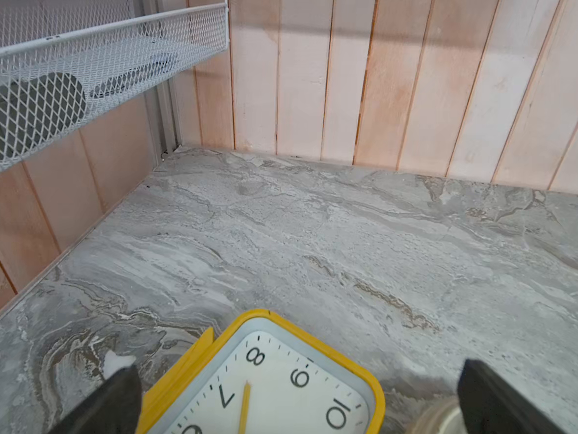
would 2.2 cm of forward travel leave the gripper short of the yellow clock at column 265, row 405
yes

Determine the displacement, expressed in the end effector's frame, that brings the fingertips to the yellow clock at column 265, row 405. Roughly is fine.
0.02 m left, 0.08 m down and 0.04 m forward

